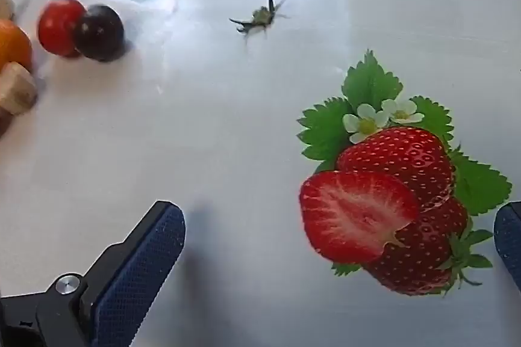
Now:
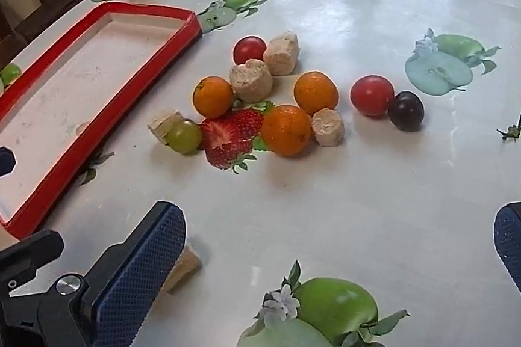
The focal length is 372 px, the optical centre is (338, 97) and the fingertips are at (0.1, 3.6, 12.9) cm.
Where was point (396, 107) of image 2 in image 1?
[80, 31]
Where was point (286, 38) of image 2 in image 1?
out of view
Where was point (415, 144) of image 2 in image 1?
[116, 76]
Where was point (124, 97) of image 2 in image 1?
out of view
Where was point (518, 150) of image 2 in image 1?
[273, 44]
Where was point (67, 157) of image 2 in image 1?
out of view
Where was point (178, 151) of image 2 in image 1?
out of view
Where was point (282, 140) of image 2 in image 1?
out of view
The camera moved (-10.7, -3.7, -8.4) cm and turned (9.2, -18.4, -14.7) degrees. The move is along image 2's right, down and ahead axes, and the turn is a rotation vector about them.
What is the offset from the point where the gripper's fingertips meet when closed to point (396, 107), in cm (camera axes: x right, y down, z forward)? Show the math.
Same point in image 1: (80, 31)
Lens distortion: too large to triangulate
Estimated depth ~ 27.0 cm
Right of the camera = (x - centre x) * depth / focal length = (396 - 338) * 27.0 / 372 = 4.2 cm
Down from the camera = (y - centre y) * depth / focal length = (107 - 97) * 27.0 / 372 = 0.7 cm
Offset = (right, down, depth) - fingertips = (4.2, 0.7, 27.0) - (0.1, 3.6, 12.9) = (4.1, -2.9, 14.1) cm
Would the fingertips close on that exact spot? no
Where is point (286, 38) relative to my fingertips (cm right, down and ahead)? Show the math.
Same point in image 1: out of view, so can't triangulate
Estimated depth ~ 32.6 cm
Right of the camera = (x - centre x) * depth / focal length = (286 - 338) * 32.6 / 372 = -4.6 cm
Down from the camera = (y - centre y) * depth / focal length = (38 - 97) * 32.6 / 372 = -5.2 cm
Offset = (right, down, depth) - fingertips = (-4.6, -5.2, 32.6) - (0.1, 3.6, 12.9) = (-4.7, -8.8, 19.7) cm
Would the fingertips close on that exact spot? no
